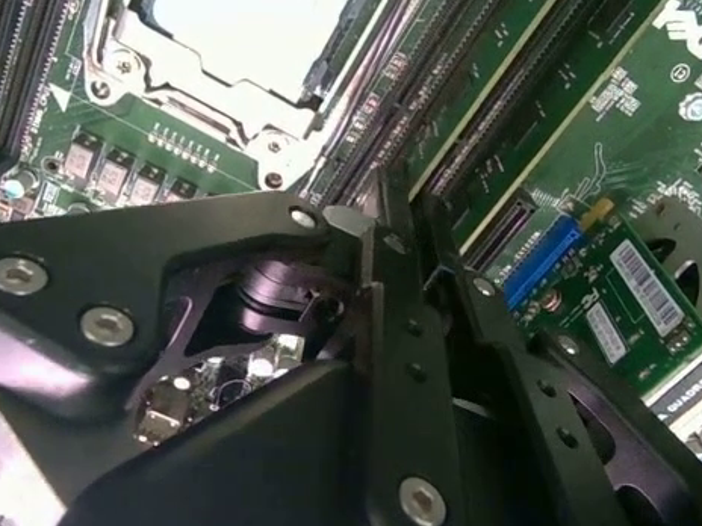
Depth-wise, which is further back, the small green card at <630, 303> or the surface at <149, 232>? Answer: The small green card at <630, 303>.
